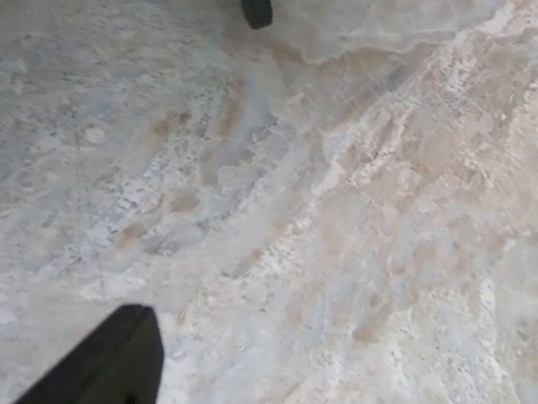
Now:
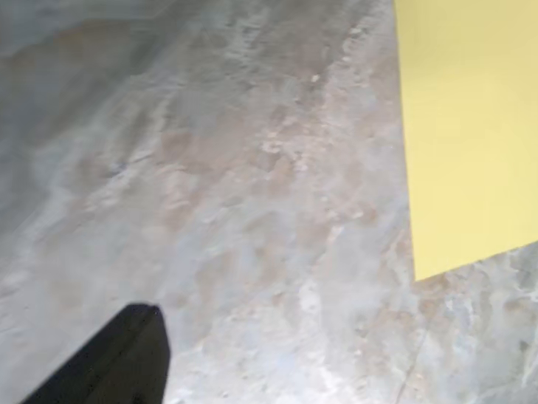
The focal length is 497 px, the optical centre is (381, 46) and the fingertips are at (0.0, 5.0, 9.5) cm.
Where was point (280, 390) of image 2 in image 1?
[461, 366]
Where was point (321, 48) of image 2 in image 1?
[509, 94]
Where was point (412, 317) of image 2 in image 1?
out of view
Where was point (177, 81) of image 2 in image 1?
[414, 101]
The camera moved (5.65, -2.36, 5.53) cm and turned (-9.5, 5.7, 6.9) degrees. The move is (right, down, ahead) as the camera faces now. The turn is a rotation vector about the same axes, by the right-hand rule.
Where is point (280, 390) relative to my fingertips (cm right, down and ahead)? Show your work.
Same point in image 1: (461, 366)
Lens distortion: small
Without the rotation = (461, 366) rotated by (9.5, -5.7, -6.9) degrees = (436, 249)
Disparity in x = 436 - 280 = 156 px
Pixels from centre = 436 - 381 = 55 px
Depth = (focal length × move right - pixels from centre × move ahead) / disparity = (497 × 5.65 - 55 × 5.53) / 156 = (2808.05 - 304.15) / 156 = 2503.9 / 156 = 16.1 cm
Right of the camera ≈ -3.2 cm
Down from the camera ≈ 10.4 cm
Offset = (right, down, depth) - fingertips = (-3.2, 10.4, 16.1) - (0.0, 5.0, 9.5) = (-3.2, 5.4, 6.6) cm
Would closing now pinch that exact spot? no
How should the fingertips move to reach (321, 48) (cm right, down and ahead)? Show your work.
Same point in image 1: (509, 94)
Lens distortion: small
Without the rotation = (509, 94) rotated by (9.5, -5.7, -6.9) degrees = (457, -1)
Disparity in x = 457 - 321 = 136 px
Pixels from centre = 457 - 381 = 76 px
Depth = (focal length × move right - pixels from centre × move ahead) / disparity = (497 × 5.65 - 76 × 5.53) / 136 = (2808.05 - 420.28) / 136 = 2387.77 / 136 = 17.6 cm
Right of the camera = (x - centre x) × depth / focal length = (321 - 381) × 17.6 / 497 = -2.1 cm
Down from the camera = (y - centre y) × depth / focal length = (48 - 46) × 17.6 / 497 = 0.1 cm
Offset = (right, down, depth) - fingertips = (-2.1, 0.1, 17.6) - (0.0, 5.0, 9.5) = (-2.1, -4.9, 8.1) cm
Would closing now pinch that exact spot? no
